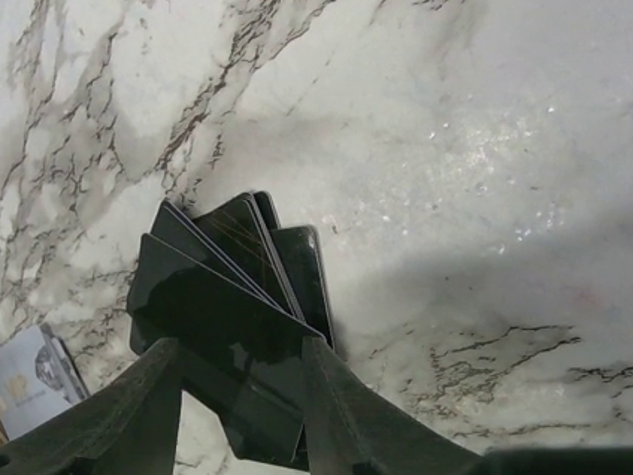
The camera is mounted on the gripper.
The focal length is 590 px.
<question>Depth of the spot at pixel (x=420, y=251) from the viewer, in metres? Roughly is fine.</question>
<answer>0.16 metres or so.</answer>
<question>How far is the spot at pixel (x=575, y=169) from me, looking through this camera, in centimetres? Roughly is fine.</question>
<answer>Close to 14 centimetres.</answer>
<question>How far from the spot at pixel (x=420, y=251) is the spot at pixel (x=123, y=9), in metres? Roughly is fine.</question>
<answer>I get 0.14 metres.</answer>
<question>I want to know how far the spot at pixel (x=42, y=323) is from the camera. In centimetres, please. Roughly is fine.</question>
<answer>The spot at pixel (x=42, y=323) sits about 28 centimetres away.</answer>
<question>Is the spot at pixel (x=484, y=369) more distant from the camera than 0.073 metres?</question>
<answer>yes</answer>
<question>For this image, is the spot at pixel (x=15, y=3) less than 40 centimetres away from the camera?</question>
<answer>yes</answer>
